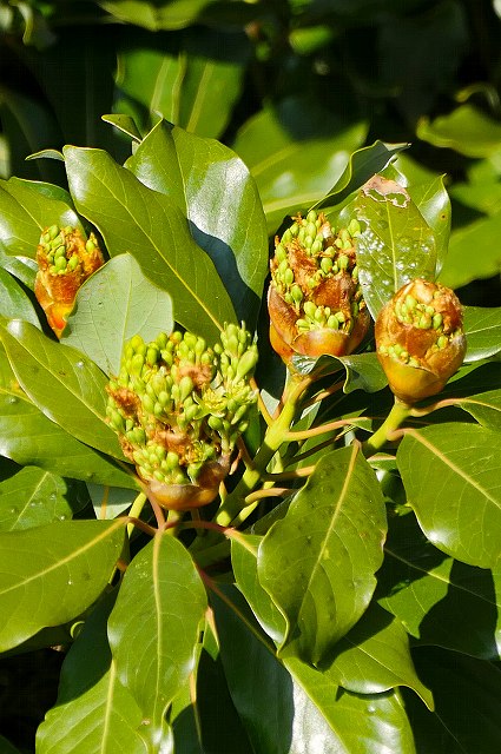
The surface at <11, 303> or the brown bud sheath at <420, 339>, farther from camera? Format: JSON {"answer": "surface at <11, 303>"}
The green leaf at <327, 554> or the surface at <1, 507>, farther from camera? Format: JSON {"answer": "surface at <1, 507>"}
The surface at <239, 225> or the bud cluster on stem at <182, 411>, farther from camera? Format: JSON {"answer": "surface at <239, 225>"}
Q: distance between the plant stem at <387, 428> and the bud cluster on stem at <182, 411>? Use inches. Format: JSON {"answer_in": 2.6}
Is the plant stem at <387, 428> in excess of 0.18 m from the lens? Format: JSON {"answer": true}
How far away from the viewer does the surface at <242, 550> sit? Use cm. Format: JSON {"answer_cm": 43.7}
